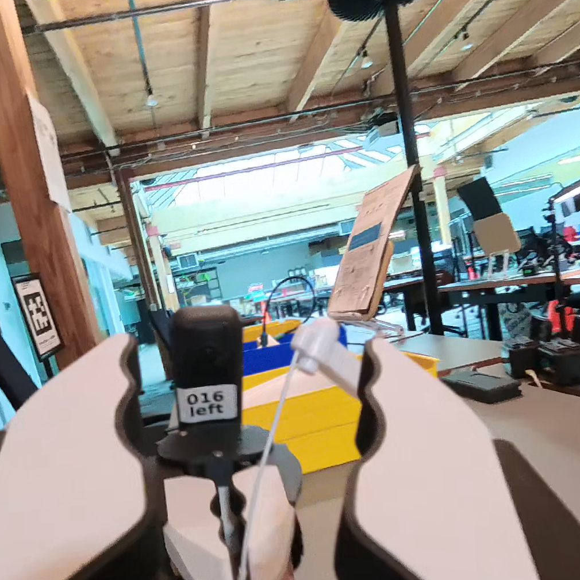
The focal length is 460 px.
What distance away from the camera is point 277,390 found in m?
0.618

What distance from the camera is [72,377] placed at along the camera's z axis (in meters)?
0.100

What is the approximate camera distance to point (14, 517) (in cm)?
6.4

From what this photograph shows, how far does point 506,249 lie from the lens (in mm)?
2887

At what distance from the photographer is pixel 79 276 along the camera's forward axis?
1921 millimetres

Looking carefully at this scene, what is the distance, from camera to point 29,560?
5.8 cm

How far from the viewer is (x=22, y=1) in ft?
11.509

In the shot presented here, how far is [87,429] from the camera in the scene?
8.4cm
